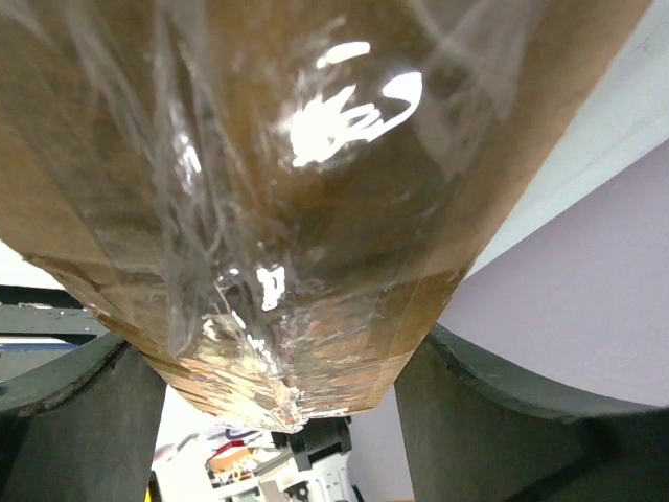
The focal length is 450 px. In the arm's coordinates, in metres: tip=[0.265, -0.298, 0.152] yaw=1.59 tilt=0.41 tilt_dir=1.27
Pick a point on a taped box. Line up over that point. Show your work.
Taped box: at (253, 162)
Spot straight below the gripper: (172, 58)
Error right in the picture ≈ -0.013 m (measured in the arm's xy plane; from this camera angle, the point appears right of the landing spot)
Error up in the picture ≈ 0.099 m (measured in the arm's xy plane; from this camera angle, the point appears below the landing spot)
Picture right, in the arm's axes = (cos(yaw), sin(yaw)) = (cos(1.59), sin(1.59)) = (-0.019, 1.000)
Picture up, in the arm's axes = (-sin(yaw), cos(yaw)) = (-1.000, -0.019)
Move = error right × picture right + error up × picture up = -0.013 × (-0.019, 1.000) + 0.099 × (-1.000, -0.019) = (-0.099, -0.015) m
New position = tip + move = (0.265, -0.298) + (-0.099, -0.015) = (0.166, -0.313) m
Distance to move = √((-0.099)² + (-0.015)²) = 0.100 m
Already lined up (within 0.02 m)? 0.100 ≥ 0.02, so no
